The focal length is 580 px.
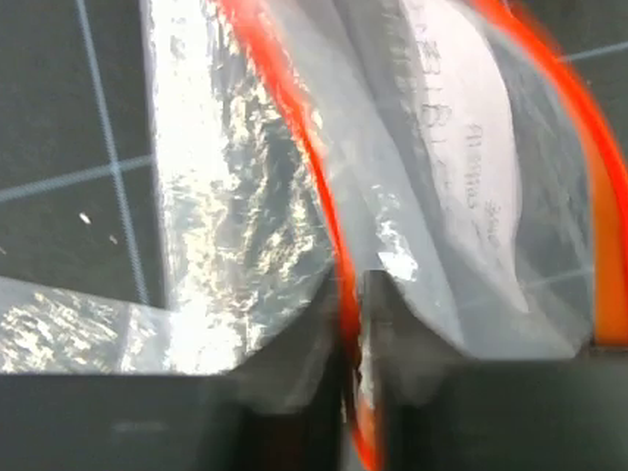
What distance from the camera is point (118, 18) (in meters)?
0.29

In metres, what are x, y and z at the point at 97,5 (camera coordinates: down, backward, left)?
(-0.116, -0.296, 0.109)

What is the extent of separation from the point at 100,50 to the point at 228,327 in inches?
5.97

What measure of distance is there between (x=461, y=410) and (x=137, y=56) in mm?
295

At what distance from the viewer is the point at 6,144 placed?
11.45 inches

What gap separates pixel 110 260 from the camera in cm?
28.4

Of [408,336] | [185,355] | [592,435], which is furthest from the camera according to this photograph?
[185,355]

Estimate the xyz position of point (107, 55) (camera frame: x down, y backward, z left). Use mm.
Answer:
(-90, -294, 102)

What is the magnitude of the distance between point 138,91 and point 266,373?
240 mm

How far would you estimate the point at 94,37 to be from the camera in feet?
0.97

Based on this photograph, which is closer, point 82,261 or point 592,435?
point 592,435

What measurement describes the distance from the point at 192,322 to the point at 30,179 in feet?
0.34

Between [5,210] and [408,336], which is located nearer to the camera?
[408,336]

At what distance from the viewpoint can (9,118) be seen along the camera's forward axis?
0.958 feet

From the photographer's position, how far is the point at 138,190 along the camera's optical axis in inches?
11.30

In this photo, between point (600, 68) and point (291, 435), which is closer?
point (291, 435)

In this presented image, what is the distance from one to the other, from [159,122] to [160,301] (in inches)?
3.37

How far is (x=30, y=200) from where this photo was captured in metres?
0.29

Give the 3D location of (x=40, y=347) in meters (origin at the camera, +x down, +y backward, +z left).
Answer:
(0.051, -0.281, 0.126)

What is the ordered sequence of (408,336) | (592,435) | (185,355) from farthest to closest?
(185,355) → (408,336) → (592,435)

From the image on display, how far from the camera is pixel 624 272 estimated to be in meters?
0.10

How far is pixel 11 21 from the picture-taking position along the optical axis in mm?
296

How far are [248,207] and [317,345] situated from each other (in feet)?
0.62
